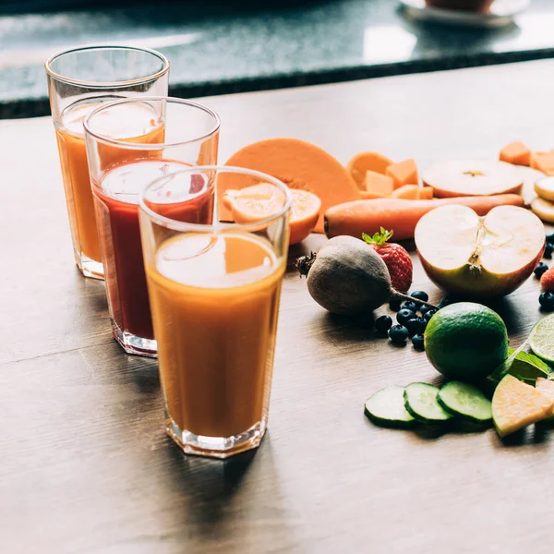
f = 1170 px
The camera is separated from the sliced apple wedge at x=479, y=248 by 77.4 cm.
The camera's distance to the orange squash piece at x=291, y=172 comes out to 86.0 cm.
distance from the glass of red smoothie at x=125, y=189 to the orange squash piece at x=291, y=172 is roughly 20.8 cm
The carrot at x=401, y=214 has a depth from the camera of 83.7 cm.
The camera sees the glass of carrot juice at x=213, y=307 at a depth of 60.4 cm.
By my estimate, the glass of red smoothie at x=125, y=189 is 67.9 cm from the camera.
